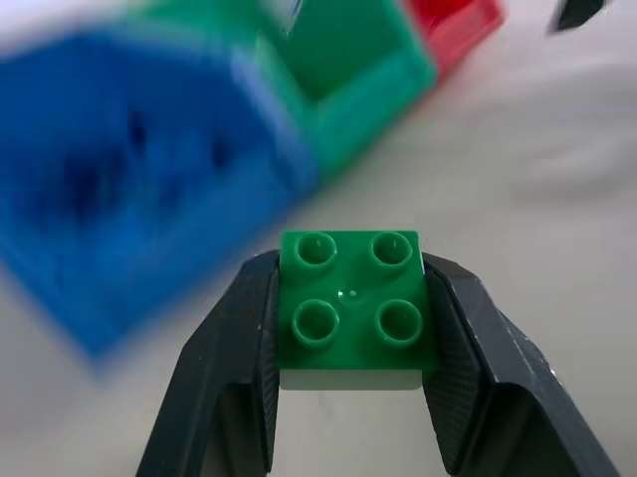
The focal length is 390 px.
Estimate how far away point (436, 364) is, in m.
0.072
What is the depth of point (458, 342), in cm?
6.4
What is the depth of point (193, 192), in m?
0.205
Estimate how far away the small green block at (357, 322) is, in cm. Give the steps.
Real size: about 3.4 cm
Edges: (357, 231), (357, 390)
Apparent size = 390 - 231 = 159 px
Depth = focal length * real size / apparent size = 390 * 3.4 / 159 = 8.3 cm
